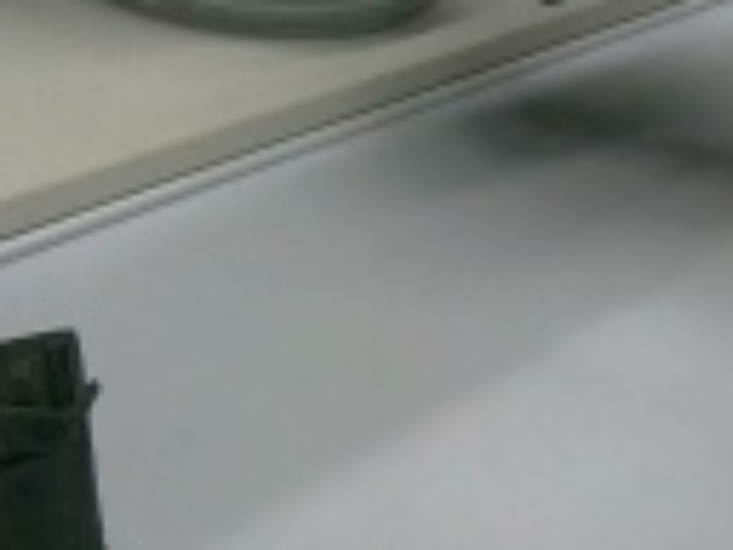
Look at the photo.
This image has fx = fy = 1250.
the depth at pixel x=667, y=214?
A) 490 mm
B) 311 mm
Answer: B
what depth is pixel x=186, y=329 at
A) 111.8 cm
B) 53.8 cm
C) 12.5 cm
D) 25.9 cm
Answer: D
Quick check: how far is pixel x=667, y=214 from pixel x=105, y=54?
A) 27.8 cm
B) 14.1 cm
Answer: B
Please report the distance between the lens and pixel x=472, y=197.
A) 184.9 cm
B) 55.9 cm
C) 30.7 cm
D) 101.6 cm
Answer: C
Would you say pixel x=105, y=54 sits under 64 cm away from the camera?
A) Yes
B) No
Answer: A
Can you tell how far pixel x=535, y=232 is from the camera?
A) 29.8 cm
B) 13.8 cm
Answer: A
